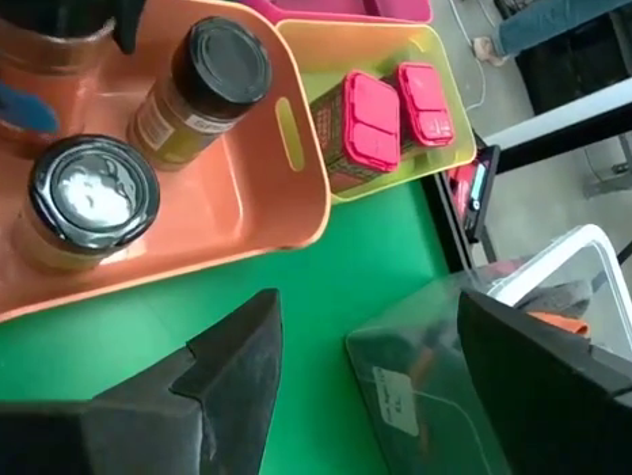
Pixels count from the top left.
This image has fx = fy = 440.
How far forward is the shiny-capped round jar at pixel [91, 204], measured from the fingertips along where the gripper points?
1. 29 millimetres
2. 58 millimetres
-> 2. 58 millimetres
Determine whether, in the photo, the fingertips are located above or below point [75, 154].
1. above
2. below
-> 2. below
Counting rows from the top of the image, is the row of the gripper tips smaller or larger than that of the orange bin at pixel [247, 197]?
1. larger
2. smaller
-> 1. larger
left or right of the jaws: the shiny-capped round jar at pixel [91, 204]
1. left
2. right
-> 1. left
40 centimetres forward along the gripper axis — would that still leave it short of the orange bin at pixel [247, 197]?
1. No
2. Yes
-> 1. No
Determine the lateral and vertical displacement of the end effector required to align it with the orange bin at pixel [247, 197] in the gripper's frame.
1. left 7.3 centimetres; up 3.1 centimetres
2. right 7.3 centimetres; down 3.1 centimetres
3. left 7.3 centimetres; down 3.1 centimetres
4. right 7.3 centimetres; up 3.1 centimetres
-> 3. left 7.3 centimetres; down 3.1 centimetres
